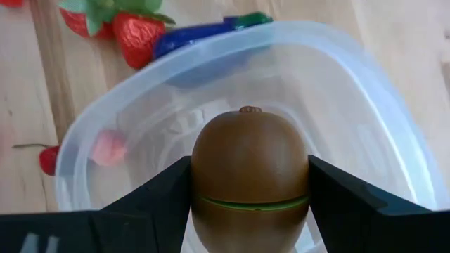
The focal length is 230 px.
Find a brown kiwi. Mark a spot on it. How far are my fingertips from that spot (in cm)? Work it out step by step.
Where the fingertips would meet: at (252, 166), depth ≈ 10.9 cm
Brown kiwi: at (250, 172), depth ≈ 8.1 cm
Ahead = object depth − fingertip depth = 8.1 − 10.9 = -2.8 cm
Right of the fingertips ≈ -0.3 cm
Down from the fingertips ≈ -0.3 cm
Straight-line distance = √(ahead² + right² + down²) = √((-2.8)² + (-0.3)² + (-0.3)²) = 2.8 cm
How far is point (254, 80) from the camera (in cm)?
15.6
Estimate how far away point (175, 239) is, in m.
0.08
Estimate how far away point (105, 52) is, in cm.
16.2
